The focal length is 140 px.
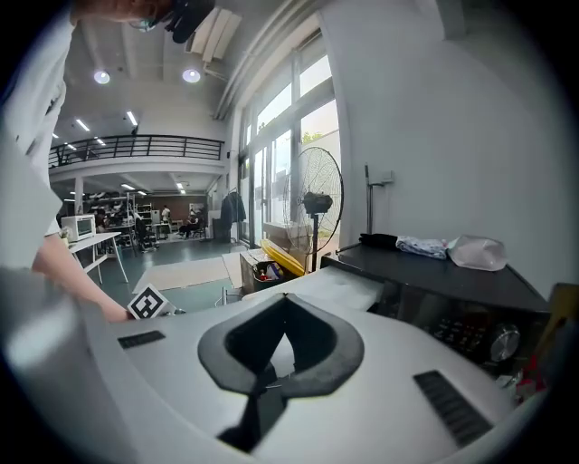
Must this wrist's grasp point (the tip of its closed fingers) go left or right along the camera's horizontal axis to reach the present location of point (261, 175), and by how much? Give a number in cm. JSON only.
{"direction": "left", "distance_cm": 58.6}

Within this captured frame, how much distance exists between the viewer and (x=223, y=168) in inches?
195.49

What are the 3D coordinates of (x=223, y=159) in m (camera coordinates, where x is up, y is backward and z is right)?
(2.721, -4.865, -2.530)

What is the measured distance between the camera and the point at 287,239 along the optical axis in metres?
1.50

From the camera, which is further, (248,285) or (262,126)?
(262,126)

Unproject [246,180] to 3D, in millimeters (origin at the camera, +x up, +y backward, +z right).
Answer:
(1397, -3853, -1176)

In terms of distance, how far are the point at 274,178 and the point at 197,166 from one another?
387.0cm

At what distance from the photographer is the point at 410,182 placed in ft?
2.26

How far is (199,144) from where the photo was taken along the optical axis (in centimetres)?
437.5

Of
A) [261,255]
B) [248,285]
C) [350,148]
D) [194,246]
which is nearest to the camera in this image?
[350,148]

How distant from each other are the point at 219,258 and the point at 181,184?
5.18m

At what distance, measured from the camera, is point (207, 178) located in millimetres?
5377

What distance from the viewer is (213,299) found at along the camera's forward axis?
148.9 cm

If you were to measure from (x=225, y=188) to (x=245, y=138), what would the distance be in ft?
6.19

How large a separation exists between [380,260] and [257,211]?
3252 mm

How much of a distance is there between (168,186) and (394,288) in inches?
315.97

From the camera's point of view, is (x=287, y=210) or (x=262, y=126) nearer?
(x=287, y=210)

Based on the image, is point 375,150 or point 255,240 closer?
point 375,150

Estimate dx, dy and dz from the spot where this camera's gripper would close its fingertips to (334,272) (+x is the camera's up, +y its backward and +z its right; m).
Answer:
(-0.076, -0.266, 0.146)

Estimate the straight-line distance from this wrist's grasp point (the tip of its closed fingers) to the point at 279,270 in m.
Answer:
1.04

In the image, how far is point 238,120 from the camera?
398.8 centimetres

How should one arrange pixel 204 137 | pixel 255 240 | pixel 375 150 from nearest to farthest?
pixel 375 150 → pixel 255 240 → pixel 204 137

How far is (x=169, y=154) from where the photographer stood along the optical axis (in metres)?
3.81

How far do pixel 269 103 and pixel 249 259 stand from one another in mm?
3728

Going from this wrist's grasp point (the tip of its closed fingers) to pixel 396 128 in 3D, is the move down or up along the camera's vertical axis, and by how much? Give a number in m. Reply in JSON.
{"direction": "up", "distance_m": 0.763}

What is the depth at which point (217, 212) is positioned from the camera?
15.762 ft

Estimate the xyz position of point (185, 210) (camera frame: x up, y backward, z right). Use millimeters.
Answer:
(831, -5744, -4869)
